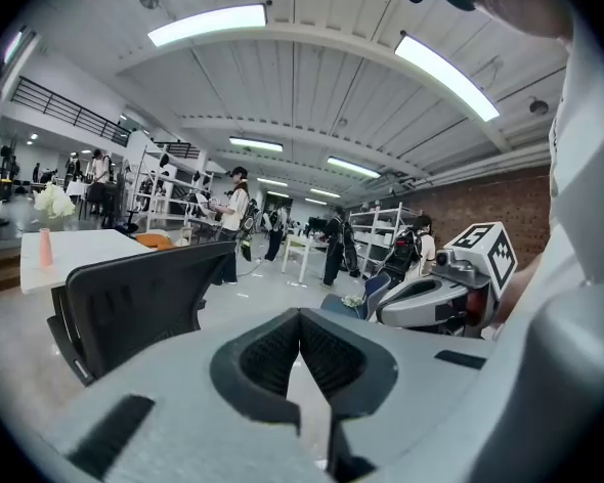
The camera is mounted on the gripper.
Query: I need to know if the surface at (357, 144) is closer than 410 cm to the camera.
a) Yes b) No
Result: a) Yes
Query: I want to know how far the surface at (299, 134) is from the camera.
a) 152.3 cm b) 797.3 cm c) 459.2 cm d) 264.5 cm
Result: d) 264.5 cm
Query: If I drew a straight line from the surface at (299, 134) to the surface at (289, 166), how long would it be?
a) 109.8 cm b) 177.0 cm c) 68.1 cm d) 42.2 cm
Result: b) 177.0 cm
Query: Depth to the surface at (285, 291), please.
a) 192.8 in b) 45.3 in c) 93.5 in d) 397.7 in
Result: c) 93.5 in
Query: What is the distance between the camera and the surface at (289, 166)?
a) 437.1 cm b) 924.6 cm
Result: a) 437.1 cm
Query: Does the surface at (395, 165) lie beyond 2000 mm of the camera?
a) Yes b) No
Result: a) Yes
